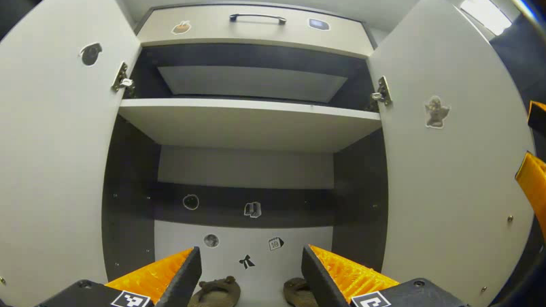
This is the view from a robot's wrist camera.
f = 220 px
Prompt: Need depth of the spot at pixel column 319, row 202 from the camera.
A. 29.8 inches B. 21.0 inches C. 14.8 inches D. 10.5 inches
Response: B. 21.0 inches

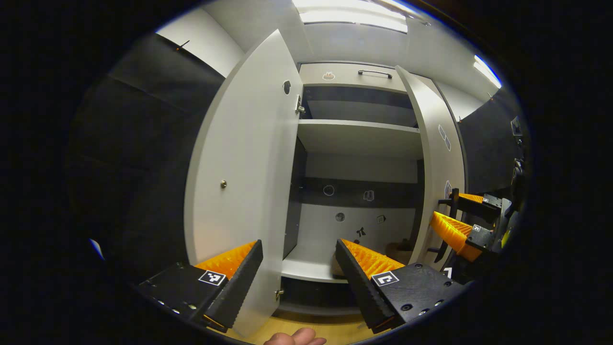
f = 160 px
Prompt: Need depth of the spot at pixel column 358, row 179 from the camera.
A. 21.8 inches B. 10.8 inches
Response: A. 21.8 inches

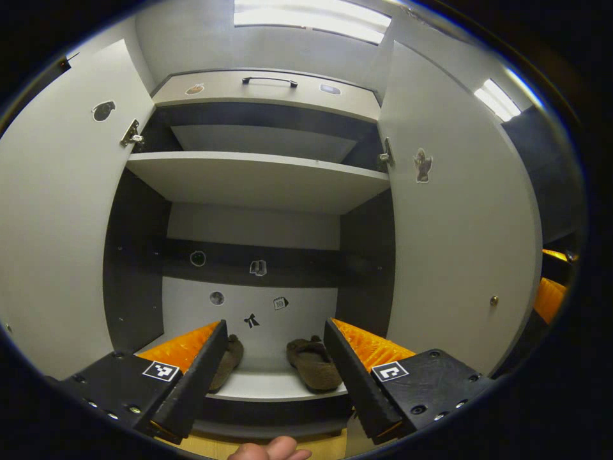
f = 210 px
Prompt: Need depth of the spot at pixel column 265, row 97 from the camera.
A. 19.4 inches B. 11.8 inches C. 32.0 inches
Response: B. 11.8 inches

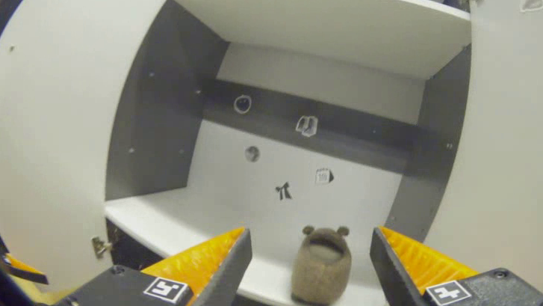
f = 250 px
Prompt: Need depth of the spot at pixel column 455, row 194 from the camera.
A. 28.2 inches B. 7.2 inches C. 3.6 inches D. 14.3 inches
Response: B. 7.2 inches

